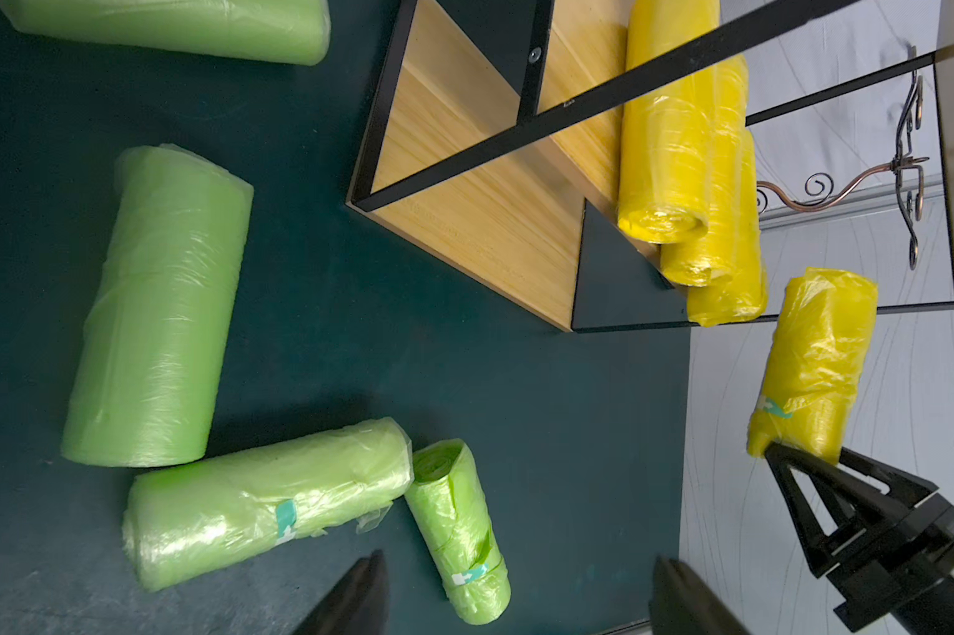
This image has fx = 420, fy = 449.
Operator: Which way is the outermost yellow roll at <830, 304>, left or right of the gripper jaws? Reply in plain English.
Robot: Relative to the gripper, the outermost yellow roll at <830, 304> is on the right.
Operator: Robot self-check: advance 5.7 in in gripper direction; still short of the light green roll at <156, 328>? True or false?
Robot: false
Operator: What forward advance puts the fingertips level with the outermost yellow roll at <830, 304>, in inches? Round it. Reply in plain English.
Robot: Depth-wise, along the approach, the outermost yellow roll at <830, 304> lies in front of the fingers by 8 in.
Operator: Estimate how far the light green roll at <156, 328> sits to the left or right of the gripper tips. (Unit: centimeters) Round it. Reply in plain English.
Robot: With respect to the gripper tips, the lateral displacement of the light green roll at <156, 328> is 17 cm left.
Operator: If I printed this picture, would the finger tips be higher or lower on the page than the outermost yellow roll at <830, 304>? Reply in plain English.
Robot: In the picture, the finger tips appear lower than the outermost yellow roll at <830, 304>.
